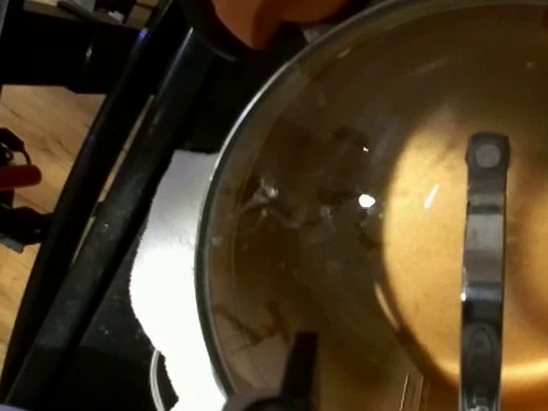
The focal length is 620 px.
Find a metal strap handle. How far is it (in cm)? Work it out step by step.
Location: (483, 278)
Edges: (462, 312), (503, 314)
Apparent span = √((503 − 462)² + (314 − 312)²) = 41 px
Actual span ≈ 1.1 cm
Distance from the camera = focal length × actual span / apparent span = 620 × 1.1 / 41 = 16.6 cm
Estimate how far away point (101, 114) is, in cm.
47.7
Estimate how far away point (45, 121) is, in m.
1.247
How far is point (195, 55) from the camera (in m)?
0.373
